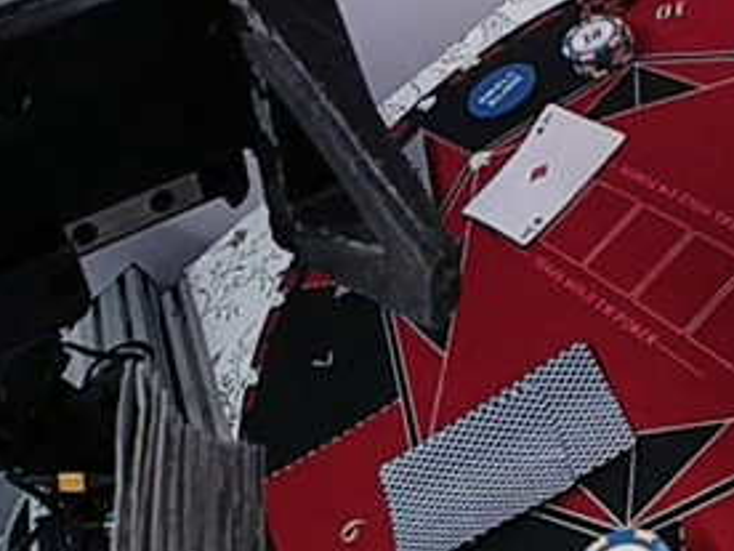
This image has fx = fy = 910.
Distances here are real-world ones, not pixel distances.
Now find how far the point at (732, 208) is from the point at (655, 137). about 75mm
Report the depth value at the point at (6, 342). about 182mm
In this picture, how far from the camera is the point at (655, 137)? about 460mm
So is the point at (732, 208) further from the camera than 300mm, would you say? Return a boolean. true
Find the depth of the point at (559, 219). about 464mm
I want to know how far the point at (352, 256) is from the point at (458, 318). about 301mm
